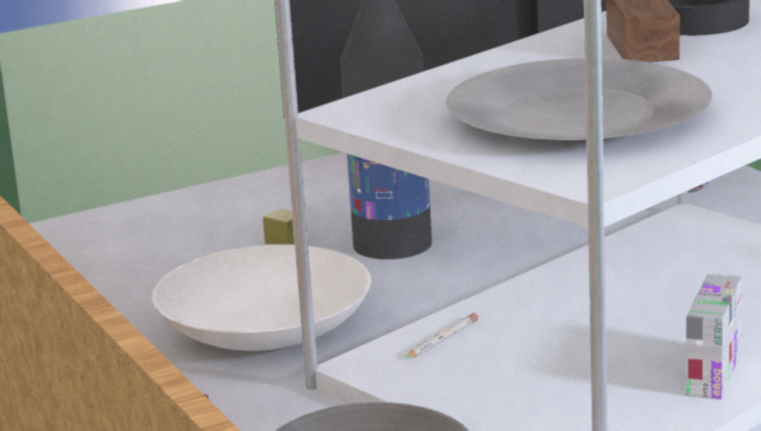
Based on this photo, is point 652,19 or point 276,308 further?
point 276,308

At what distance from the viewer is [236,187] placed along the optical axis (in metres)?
1.969

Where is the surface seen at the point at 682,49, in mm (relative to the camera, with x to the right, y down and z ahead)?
(248, -136, 1541)

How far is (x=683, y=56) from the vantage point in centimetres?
152.4

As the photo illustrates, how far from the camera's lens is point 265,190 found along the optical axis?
1954 millimetres

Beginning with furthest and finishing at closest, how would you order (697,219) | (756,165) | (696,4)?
(756,165)
(697,219)
(696,4)

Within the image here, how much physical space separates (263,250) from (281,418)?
26.7cm

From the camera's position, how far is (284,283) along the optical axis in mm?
1690

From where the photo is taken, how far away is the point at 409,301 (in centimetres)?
166.9

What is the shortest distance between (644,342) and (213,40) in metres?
4.252

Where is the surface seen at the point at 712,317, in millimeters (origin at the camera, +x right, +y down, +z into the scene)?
(248, 76, 1403)

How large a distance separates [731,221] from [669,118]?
0.439m

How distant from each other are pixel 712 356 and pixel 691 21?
1.027ft

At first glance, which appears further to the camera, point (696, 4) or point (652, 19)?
point (696, 4)

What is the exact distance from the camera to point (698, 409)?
4.631ft

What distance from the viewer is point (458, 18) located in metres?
1.918

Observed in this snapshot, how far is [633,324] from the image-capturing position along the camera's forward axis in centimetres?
155.7

